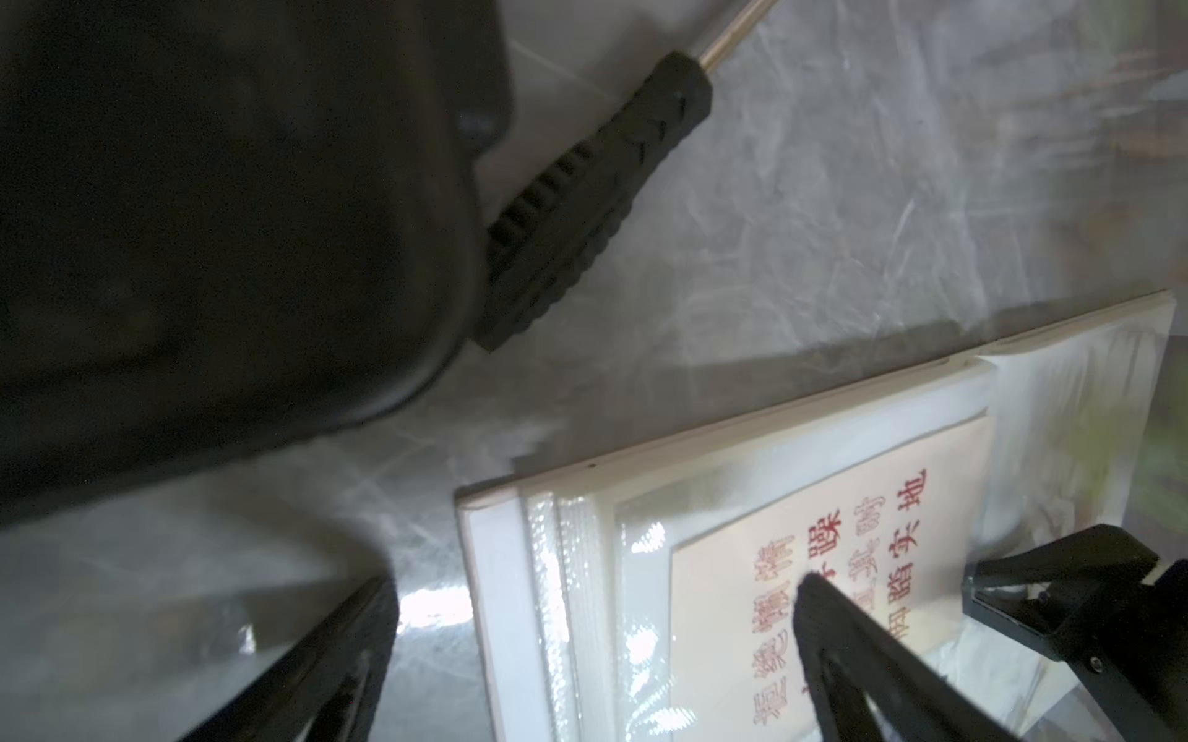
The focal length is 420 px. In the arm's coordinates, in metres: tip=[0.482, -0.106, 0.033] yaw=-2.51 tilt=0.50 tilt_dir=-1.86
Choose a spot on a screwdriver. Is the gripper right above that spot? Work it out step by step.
Screwdriver: at (554, 227)
Going straight down, the gripper lands at: (562, 552)
Offset right in the image ≈ -0.006 m
Offset up in the image ≈ 0.077 m
Image right, in the arm's axes = (cos(yaw), sin(yaw)) = (cos(-2.51), sin(-2.51)) = (-0.807, -0.590)
Image up, in the arm's axes = (-sin(yaw), cos(yaw)) = (0.590, -0.807)
Move = offset right · image right + offset up · image up = -0.006 · (-0.807, -0.590) + 0.077 · (0.590, -0.807) = (0.050, -0.059) m
New position = tip + move = (0.482, -0.106) + (0.050, -0.059) = (0.532, -0.165) m
Length of the move = √(0.050² + (-0.059)²) = 0.077 m
Lined up (within 0.02 m)? 0.077 ≥ 0.02, so no
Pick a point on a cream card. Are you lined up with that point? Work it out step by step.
Cream card: at (876, 527)
Going straight down, the gripper lands at: (562, 552)
Offset right in the image ≈ 0.131 m
Offset up in the image ≈ -0.022 m, ignoring height (the point only appears above the landing spot because of the viewpoint)
Image right, in the arm's axes = (cos(yaw), sin(yaw)) = (cos(-2.51), sin(-2.51)) = (-0.807, -0.590)
Image up, in the arm's axes = (-sin(yaw), cos(yaw)) = (0.590, -0.807)
Move = offset right · image right + offset up · image up = 0.131 · (-0.807, -0.590) + (-0.022) · (0.590, -0.807) = (-0.119, -0.060) m
New position = tip + move = (0.482, -0.106) + (-0.119, -0.060) = (0.363, -0.166) m
Length of the move = √((-0.119)² + (-0.060)²) = 0.133 m
Lined up (within 0.02 m)? 0.133 ≥ 0.02, so no
